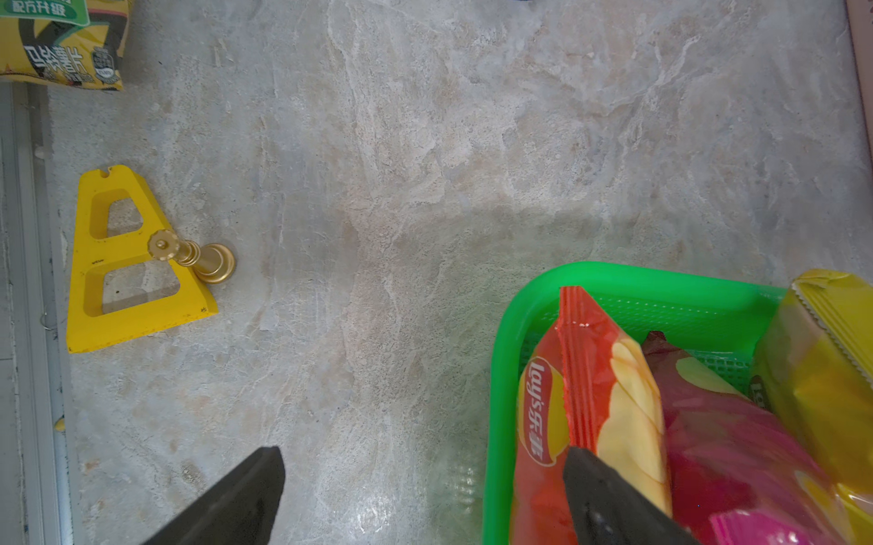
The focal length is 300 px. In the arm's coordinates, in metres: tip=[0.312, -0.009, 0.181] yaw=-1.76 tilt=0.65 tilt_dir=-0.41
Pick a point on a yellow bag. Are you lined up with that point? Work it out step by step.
Yellow bag: pixel (62, 38)
Where the gripper would land if lowered vertically: (392, 381)
Gap right in the picture ≈ -0.222 m
Gap up in the picture ≈ 0.218 m
Picture right, in the arm's axes = (cos(yaw), sin(yaw)) = (cos(-1.76), sin(-1.76)) = (-0.188, -0.982)
Picture up, in the arm's axes = (-sin(yaw), cos(yaw)) = (0.982, -0.188)
Move = gap right · picture right + gap up · picture up = -0.222 · (-0.188, -0.982) + 0.218 · (0.982, -0.188) = (0.256, 0.177) m
Goal = tip + move = (0.312, -0.009) + (0.256, 0.177) = (0.568, 0.168) m
Length of the move = √(0.256² + 0.177²) = 0.311 m
Lined up (within 0.02 m)? 0.311 ≥ 0.02, so no
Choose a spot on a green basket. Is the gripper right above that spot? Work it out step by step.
Green basket: pixel (710, 314)
Where the gripper would land if lowered vertically: (392, 381)
Gap right in the picture ≈ 0.221 m
Gap up in the picture ≈ 0.048 m
Picture right, in the arm's axes = (cos(yaw), sin(yaw)) = (cos(-1.76), sin(-1.76)) = (-0.188, -0.982)
Picture up, in the arm's axes = (-sin(yaw), cos(yaw)) = (0.982, -0.188)
Move = gap right · picture right + gap up · picture up = 0.221 · (-0.188, -0.982) + 0.048 · (0.982, -0.188) = (0.006, -0.226) m
Goal = tip + move = (0.312, -0.009) + (0.006, -0.226) = (0.318, -0.235) m
Length of the move = √(0.006² + (-0.226)²) = 0.226 m
Lined up (within 0.02 m)? 0.226 ≥ 0.02, so no
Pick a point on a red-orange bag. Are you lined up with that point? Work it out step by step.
Red-orange bag: pixel (586, 368)
Where the gripper would land if lowered vertically: (392, 381)
Gap right in the picture ≈ 0.062 m
Gap up in the picture ≈ 0.024 m
Picture right, in the arm's axes = (cos(yaw), sin(yaw)) = (cos(-1.76), sin(-1.76)) = (-0.188, -0.982)
Picture up, in the arm's axes = (-sin(yaw), cos(yaw)) = (0.982, -0.188)
Move = gap right · picture right + gap up · picture up = 0.062 · (-0.188, -0.982) + 0.024 · (0.982, -0.188) = (0.012, -0.065) m
Goal = tip + move = (0.312, -0.009) + (0.012, -0.065) = (0.324, -0.074) m
Length of the move = √(0.012² + (-0.065)²) = 0.066 m
Lined up (within 0.02 m)? 0.066 ≥ 0.02, so no
